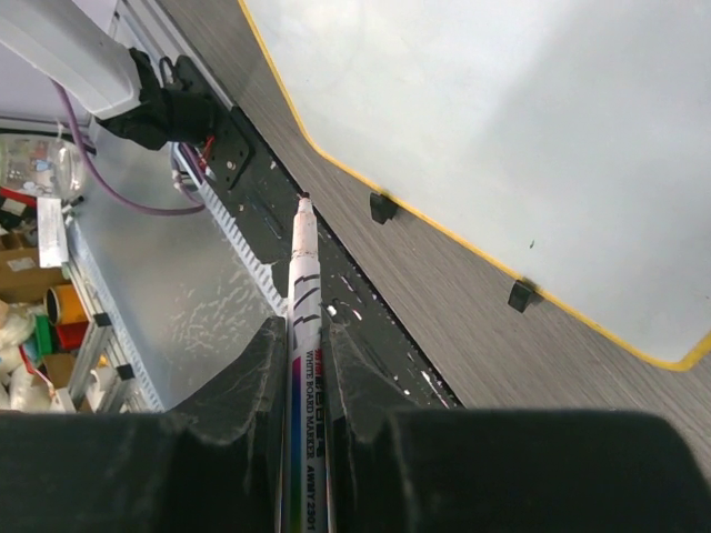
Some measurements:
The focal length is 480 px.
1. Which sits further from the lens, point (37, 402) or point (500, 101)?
When point (500, 101) and point (37, 402) are compared by camera distance, the farther is point (37, 402).
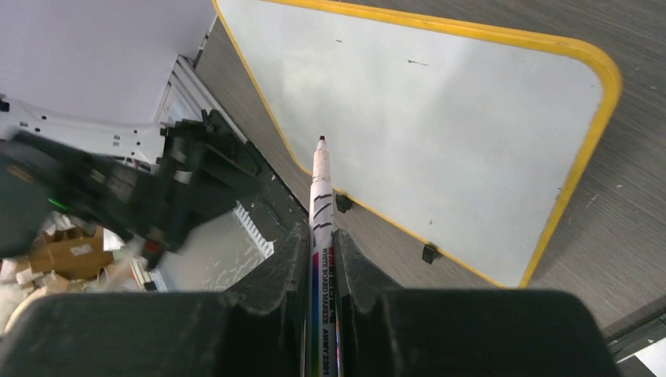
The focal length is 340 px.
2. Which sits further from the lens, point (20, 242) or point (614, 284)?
When point (614, 284) and point (20, 242) are compared by camera distance, the farther is point (614, 284).
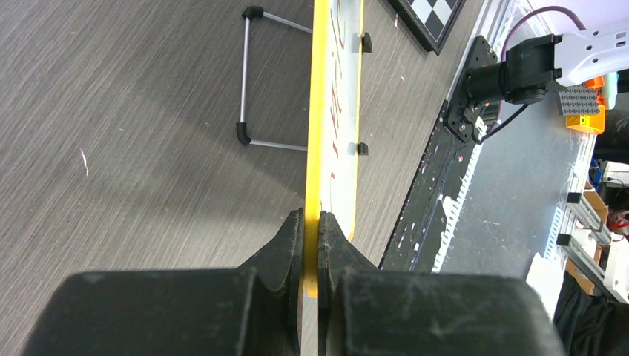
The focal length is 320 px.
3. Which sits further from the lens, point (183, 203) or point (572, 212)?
When point (572, 212) and point (183, 203) are compared by camera distance, the farther is point (572, 212).
